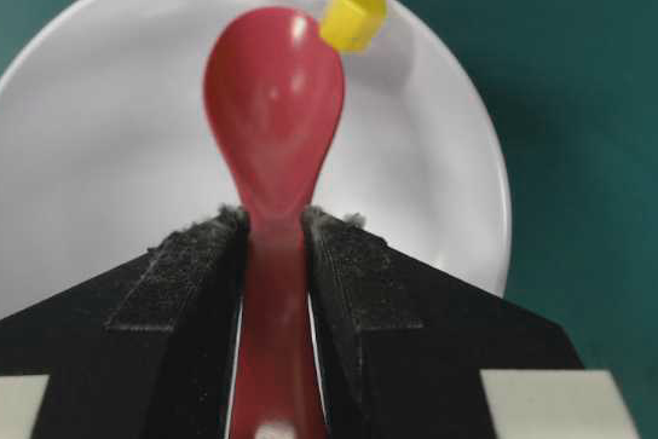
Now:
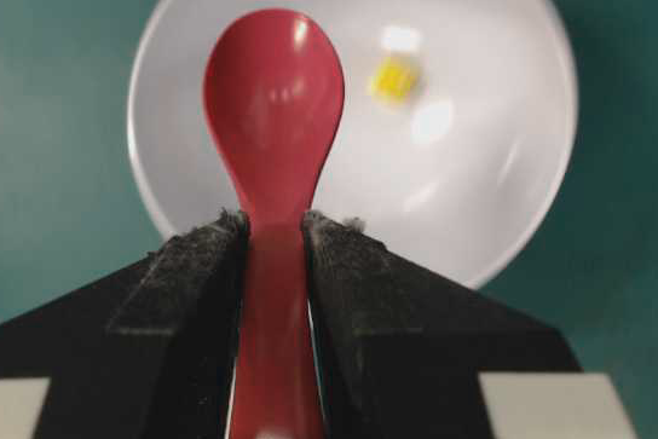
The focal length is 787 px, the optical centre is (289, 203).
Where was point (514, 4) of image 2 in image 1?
[432, 94]
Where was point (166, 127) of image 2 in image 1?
[11, 247]
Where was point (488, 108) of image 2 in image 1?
[407, 212]
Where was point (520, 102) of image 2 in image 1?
[444, 208]
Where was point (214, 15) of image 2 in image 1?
[73, 106]
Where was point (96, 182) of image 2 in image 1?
out of view
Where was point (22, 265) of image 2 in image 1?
out of view
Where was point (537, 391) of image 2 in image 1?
on the gripper
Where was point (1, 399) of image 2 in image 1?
on the gripper
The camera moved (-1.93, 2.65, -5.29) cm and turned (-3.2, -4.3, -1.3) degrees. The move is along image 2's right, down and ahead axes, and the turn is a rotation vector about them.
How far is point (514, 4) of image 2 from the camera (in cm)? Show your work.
Match in image 1: (432, 94)
Lens distortion: small
Corrected for the turn = (432, 94) rotated by (3.2, 4.3, 1.3) degrees = (499, 51)
Shift in y = 51 - 4 = 47 px
Pixels from centre = 51 - 203 = -152 px
Depth = (focal length * move down - pixels from centre * move ahead) / shift = (787 * 2.65 - (-152) * (-5.29)) / 47 = (2085.55 - 804.08) / 47 = 1281.47 / 47 = 27.3 cm
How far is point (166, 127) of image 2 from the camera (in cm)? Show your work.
Match in image 1: (11, 247)
Lens distortion: small
Corrected for the turn = (11, 247) rotated by (3.2, 4.3, 1.3) degrees = (76, 197)
Shift in x = 76 - 166 = -90 px
Pixels from centre = 76 - 289 = -213 px
Depth = (focal length * move right - pixels from centre * move ahead) / shift = (787 * (-1.93) - (-213) * (-5.29)) / (-90) = (-1518.91 - 1126.77) / (-90) = -2645.68 / (-90) = 29.4 cm
